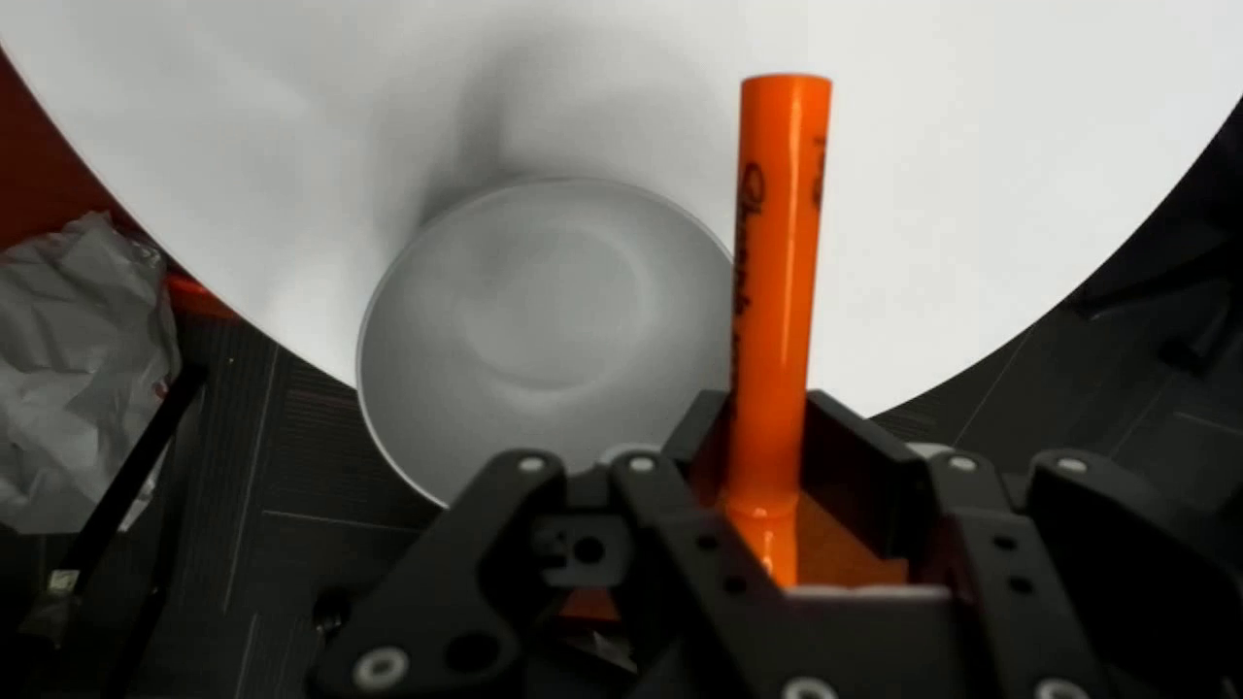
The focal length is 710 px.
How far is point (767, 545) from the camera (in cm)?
9.7
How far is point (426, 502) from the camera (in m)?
1.344
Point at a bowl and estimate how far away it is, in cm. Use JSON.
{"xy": [545, 321], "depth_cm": 36.6}
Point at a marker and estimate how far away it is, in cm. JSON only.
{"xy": [779, 262], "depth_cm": 14.3}
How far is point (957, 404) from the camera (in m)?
1.424
